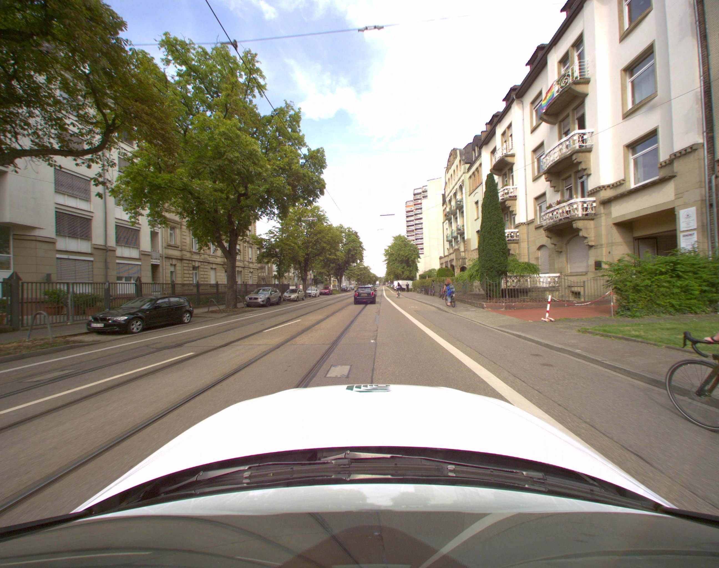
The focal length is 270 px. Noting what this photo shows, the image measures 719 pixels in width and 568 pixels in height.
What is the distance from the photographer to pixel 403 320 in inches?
443

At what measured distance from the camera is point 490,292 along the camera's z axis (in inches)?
606

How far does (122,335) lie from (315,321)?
7.43 m

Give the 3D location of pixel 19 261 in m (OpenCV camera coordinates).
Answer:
(-20.10, -1.19, 15.67)

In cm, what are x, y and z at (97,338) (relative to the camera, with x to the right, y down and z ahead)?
(-968, 201, 977)

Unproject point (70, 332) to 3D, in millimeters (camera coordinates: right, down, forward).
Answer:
(-11297, 1887, 10337)

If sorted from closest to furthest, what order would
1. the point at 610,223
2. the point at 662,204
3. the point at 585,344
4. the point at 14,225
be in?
the point at 585,344 → the point at 662,204 → the point at 610,223 → the point at 14,225

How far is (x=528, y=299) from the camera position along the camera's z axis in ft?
48.2

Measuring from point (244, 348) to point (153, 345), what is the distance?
303 centimetres

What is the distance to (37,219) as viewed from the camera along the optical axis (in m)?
16.1

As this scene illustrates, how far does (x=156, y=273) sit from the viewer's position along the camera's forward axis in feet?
81.7

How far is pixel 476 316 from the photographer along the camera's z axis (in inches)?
455

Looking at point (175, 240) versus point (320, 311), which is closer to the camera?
point (320, 311)

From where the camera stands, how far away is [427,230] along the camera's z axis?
76910 mm

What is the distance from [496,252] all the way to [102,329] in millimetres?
17934

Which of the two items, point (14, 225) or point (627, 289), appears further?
point (14, 225)

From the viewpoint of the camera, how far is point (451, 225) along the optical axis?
42.8 meters

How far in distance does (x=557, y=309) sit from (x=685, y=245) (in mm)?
4562

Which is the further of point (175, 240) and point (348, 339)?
point (175, 240)

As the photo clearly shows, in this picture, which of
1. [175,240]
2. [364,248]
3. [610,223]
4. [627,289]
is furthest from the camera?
[364,248]

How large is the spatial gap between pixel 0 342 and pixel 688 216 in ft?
77.3

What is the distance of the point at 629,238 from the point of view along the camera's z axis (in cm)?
1279

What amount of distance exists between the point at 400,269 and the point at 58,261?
175 ft
